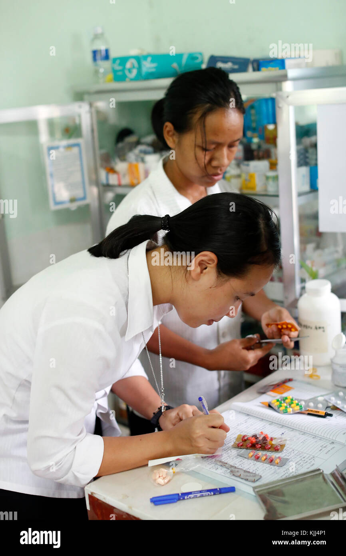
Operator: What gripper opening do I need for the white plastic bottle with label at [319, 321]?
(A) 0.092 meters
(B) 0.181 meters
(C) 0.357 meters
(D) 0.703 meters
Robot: (A) 0.092 meters
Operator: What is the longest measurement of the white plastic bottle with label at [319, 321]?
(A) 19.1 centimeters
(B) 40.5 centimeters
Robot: (A) 19.1 centimeters
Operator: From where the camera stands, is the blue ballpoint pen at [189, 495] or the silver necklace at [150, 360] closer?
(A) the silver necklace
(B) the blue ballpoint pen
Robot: (B) the blue ballpoint pen
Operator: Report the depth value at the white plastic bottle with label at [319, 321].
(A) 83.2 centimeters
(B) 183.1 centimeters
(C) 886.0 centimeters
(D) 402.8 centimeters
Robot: (B) 183.1 centimeters
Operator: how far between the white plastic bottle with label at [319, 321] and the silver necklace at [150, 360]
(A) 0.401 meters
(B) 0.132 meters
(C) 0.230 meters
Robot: (A) 0.401 meters
